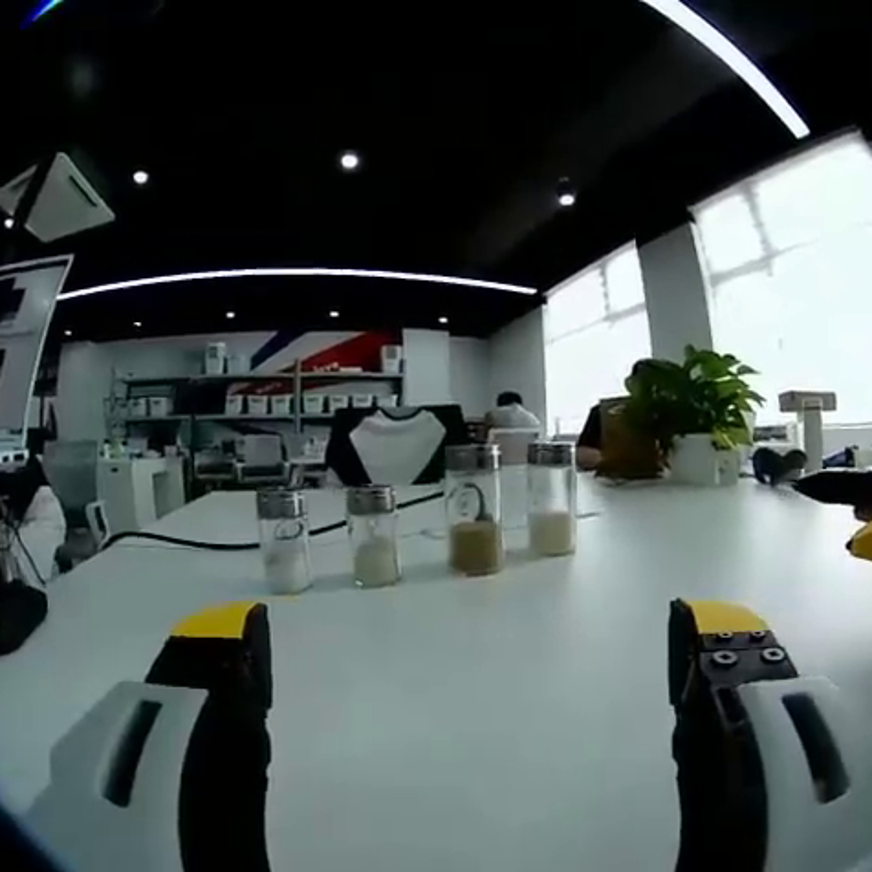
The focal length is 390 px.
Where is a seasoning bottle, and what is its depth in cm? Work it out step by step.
Location: (473, 466)
Opposite edges: (448, 511), (499, 509)
Apparent size = √((499 - 448)² + (511 - 509)²) = 51 px
Real size ≈ 4.8 cm
Distance from the camera = focal length × real size / apparent size = 390 × 4.8 / 51 = 36.7 cm
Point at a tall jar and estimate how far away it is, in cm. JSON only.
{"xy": [283, 517], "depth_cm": 28.3}
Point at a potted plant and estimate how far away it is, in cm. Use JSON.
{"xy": [689, 403], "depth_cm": 86.2}
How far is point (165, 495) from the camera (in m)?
2.743
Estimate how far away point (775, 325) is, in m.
1.848
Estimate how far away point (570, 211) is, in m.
3.006
